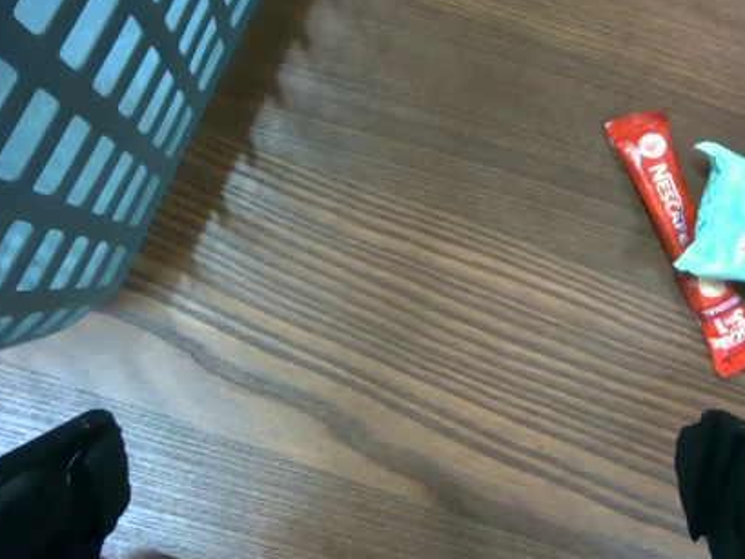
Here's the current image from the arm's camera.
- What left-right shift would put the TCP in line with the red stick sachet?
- Just about 18 centimetres to the right.
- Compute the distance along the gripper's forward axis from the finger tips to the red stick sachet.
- Estimated 19 centimetres.
